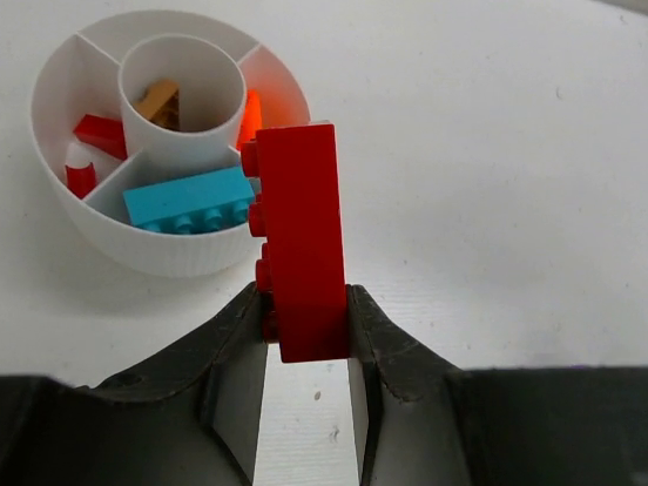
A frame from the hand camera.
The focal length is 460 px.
How far does the red brick near [298, 225] lie from the point of view of this shot?
Answer: about 4.7 inches
If you stretched a string from the red brick near [298, 225] straight to the dish near [169, 258], how long would it be?
Answer: about 6.0 inches
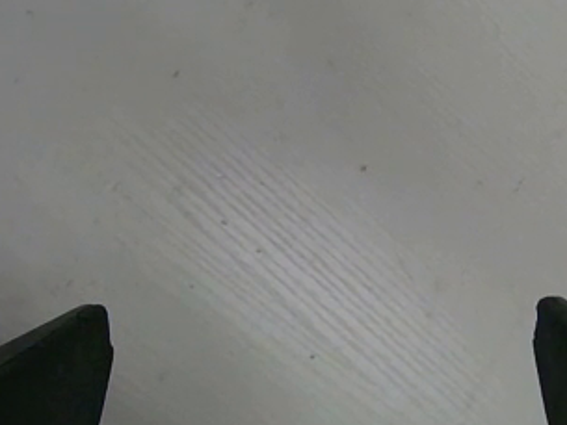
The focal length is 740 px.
How far does the spot at [244, 253] lie from the point of view of this shot?
Answer: about 11.9 inches
If you stretched a string from the spot at [274, 167] straight to the spot at [335, 277], how long would it be?
Answer: about 2.1 inches
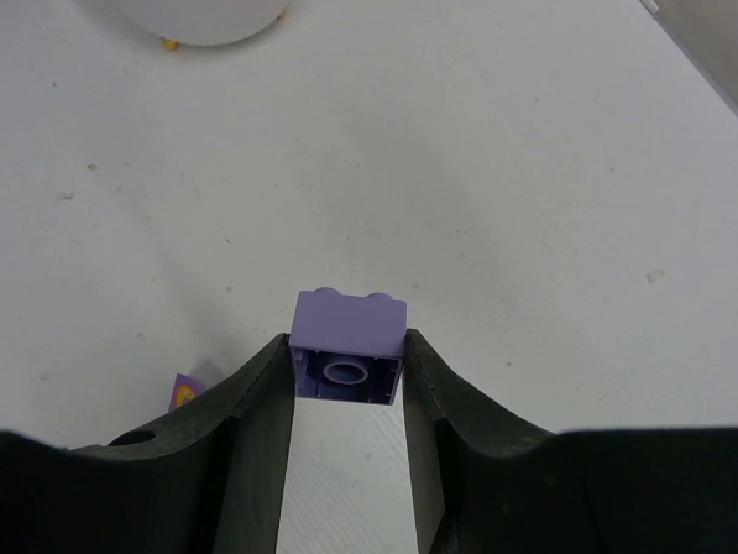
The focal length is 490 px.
How far does the light purple brick near [349, 320] lie from the point of view of this shot?
Answer: about 5.6 inches
If you stretched a string from the light purple brick near [349, 320] straight to the table near [352, 475], how long would it be?
Answer: about 8.3 inches
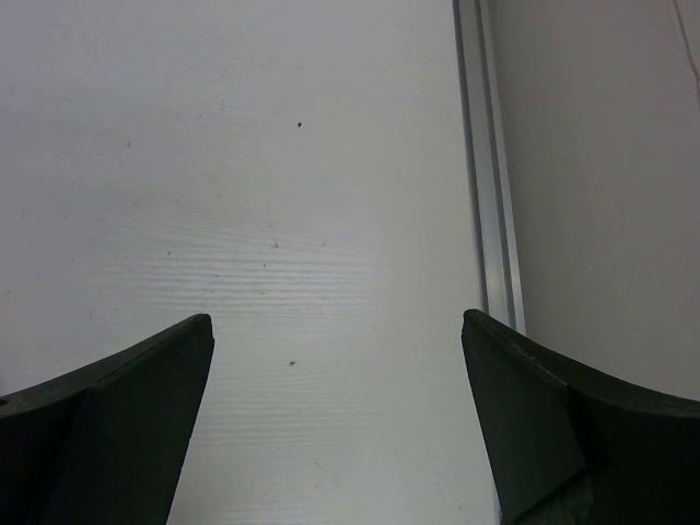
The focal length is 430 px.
How far does the metal rail near [481, 164] lie from the point of view of this shot?
Answer: about 16.7 inches
If you stretched a string from the spot at [382, 362] straight to the metal rail near [481, 164], how long would it be?
Answer: about 8.8 inches
